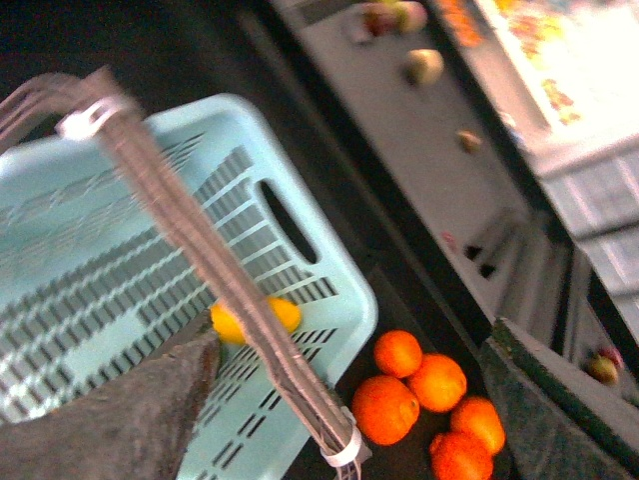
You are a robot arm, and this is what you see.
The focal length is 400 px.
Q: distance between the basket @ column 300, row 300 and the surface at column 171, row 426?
42.5 centimetres.
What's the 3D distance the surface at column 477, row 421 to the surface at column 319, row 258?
40.6 centimetres.
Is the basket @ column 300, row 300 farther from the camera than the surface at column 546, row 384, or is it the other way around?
The basket @ column 300, row 300.
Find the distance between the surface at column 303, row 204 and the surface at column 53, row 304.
27.1 centimetres.
